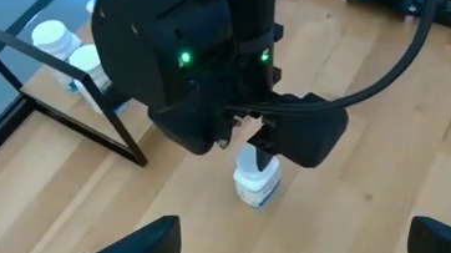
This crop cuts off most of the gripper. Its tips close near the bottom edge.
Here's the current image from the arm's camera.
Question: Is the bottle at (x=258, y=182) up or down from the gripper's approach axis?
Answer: down

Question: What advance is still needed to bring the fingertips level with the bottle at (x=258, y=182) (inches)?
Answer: 12.1 in

